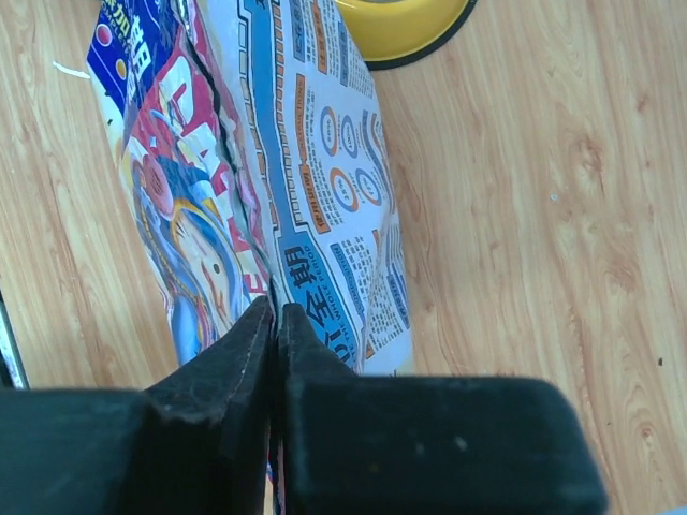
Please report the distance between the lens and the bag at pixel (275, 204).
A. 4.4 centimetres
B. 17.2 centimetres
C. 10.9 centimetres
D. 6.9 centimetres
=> B
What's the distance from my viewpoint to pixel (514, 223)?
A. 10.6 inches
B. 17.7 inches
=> B
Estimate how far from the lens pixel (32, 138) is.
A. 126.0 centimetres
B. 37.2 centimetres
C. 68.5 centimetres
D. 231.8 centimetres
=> B
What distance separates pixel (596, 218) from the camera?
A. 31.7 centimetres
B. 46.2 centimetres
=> B
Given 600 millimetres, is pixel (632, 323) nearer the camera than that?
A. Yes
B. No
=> A
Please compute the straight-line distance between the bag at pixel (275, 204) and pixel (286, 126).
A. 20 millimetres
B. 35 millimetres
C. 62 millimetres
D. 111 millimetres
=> B
